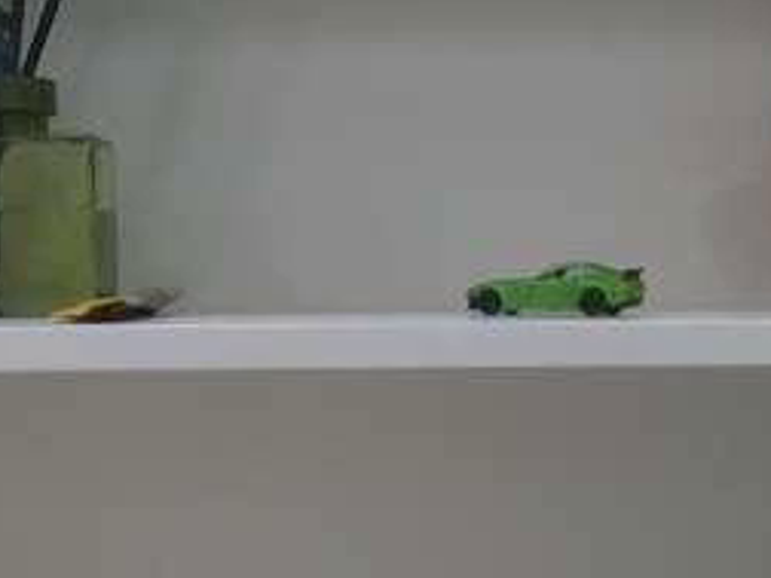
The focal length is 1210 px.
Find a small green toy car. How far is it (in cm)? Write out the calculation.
Position in the image: (588, 289)
Edges: (469, 290), (644, 290)
Size in pixels = 644 − 469 = 175 px
Actual size ≈ 8.0 cm
Distance from the camera = focal length × actual size ÷ size in pixels = 1210 × 8.0 ÷ 175 = 55.3 cm
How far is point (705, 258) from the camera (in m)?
0.718
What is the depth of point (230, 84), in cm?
69.9
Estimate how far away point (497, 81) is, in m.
0.701
